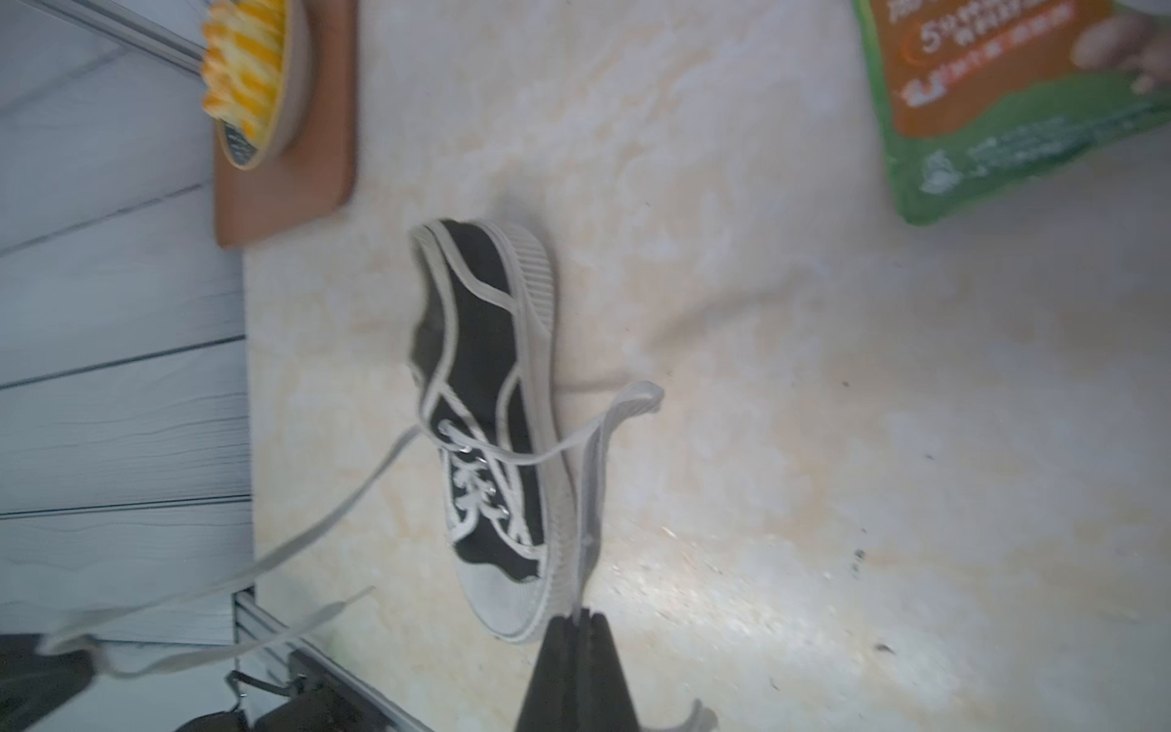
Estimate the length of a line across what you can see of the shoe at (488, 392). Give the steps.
Actual size ≈ 22.8 cm
Edges: (472, 223), (512, 642)
Size in pixels = √((512 − 472)² + (642 − 223)²) = 421 px
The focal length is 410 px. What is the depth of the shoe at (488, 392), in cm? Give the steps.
Distance = focal length × actual size ÷ size in pixels = 410 × 22.8 ÷ 421 = 22.2 cm
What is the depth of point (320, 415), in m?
0.454
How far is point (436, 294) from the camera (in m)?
0.217
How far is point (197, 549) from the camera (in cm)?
58.4
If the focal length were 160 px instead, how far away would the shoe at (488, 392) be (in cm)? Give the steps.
Distance = focal length × actual size ÷ size in pixels = 160 × 22.8 ÷ 421 = 8.7 cm
